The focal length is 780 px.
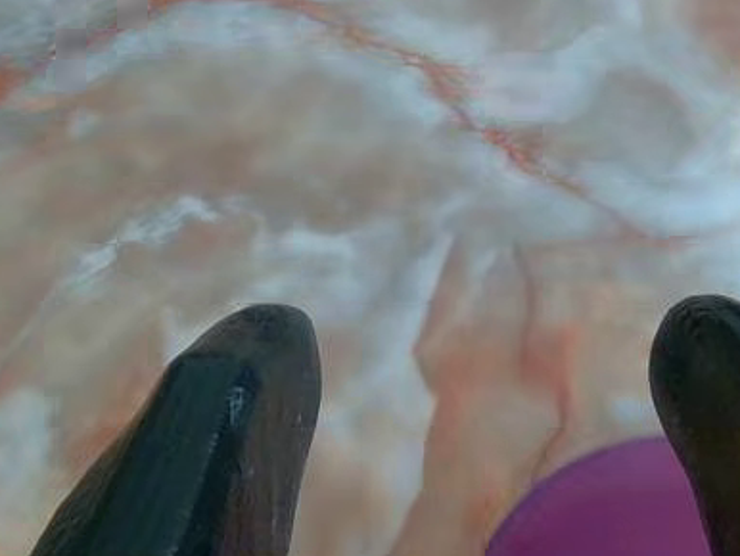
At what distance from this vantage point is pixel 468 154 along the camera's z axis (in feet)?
0.943

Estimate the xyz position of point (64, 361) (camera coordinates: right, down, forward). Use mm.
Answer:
(-99, 27, 261)

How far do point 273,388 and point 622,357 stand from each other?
0.166 meters

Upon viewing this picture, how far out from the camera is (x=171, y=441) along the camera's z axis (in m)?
0.066

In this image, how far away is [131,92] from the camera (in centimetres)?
35.1

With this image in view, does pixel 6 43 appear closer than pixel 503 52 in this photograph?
No

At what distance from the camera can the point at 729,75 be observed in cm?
28.9

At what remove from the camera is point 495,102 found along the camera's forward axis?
11.93 inches

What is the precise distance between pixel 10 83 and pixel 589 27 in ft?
0.867

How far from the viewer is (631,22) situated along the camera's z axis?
1.051 ft

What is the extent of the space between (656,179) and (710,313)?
187 millimetres

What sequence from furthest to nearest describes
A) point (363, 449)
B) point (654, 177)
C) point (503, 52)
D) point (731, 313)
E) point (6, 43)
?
1. point (6, 43)
2. point (503, 52)
3. point (654, 177)
4. point (363, 449)
5. point (731, 313)

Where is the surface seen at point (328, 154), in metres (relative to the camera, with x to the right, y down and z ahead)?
(-0.015, -0.047, 0.301)

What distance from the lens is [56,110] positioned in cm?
35.3

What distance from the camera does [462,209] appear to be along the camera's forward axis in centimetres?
27.0

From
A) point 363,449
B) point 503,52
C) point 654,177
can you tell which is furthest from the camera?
point 503,52

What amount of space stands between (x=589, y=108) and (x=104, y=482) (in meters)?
0.263

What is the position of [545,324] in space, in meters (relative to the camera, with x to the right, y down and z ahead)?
(0.053, 0.014, 0.233)

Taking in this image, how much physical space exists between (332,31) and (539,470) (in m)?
0.228

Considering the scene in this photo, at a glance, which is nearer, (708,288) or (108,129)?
(708,288)

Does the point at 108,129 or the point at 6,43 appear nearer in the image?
the point at 108,129

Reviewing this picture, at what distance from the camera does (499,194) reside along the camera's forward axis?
0.891ft

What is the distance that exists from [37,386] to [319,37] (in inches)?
7.51
